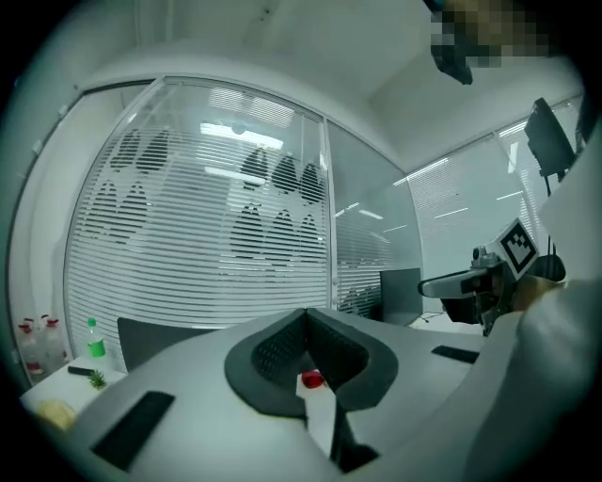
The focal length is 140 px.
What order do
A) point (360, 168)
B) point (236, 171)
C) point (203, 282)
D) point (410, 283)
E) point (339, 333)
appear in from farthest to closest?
point (360, 168), point (410, 283), point (236, 171), point (203, 282), point (339, 333)

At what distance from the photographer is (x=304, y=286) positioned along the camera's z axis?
63.0 centimetres

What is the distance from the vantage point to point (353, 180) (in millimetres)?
915

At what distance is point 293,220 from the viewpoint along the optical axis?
2.197ft

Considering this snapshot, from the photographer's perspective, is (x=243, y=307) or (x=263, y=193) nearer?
(x=243, y=307)

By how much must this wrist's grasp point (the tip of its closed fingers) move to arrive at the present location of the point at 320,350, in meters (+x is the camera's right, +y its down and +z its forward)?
(0.004, 0.024, -0.025)

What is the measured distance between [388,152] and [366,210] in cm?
109.5

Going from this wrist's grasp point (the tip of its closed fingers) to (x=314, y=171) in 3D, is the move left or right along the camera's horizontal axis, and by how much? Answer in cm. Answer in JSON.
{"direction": "right", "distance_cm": 6.3}

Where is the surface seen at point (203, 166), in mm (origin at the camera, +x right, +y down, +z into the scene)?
(-432, -326, 505)

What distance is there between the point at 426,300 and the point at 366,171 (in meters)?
1.433

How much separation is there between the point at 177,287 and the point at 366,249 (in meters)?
0.969

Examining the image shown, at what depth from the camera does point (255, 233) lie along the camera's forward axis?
0.577 meters

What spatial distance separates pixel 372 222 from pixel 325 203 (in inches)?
15.99

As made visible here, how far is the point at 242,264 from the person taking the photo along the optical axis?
53.0 centimetres

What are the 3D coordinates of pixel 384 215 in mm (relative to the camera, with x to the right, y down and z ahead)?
(646, -203, 1025)

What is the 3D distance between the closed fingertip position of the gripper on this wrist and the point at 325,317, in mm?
21

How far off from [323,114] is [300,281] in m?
1.236

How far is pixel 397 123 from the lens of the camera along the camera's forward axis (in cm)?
149.9

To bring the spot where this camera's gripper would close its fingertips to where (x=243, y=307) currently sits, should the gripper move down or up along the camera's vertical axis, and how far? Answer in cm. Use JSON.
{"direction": "down", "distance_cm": 20.5}

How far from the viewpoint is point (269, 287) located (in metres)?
0.560

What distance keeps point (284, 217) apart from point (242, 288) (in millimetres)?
356

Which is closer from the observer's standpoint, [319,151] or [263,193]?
[263,193]

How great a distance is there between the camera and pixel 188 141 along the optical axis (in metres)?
0.474

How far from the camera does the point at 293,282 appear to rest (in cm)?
61.3

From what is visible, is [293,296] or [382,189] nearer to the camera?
[293,296]

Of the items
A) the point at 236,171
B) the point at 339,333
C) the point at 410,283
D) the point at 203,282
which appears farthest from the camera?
the point at 410,283

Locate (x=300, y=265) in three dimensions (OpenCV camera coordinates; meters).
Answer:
(-0.009, 0.112, 0.644)
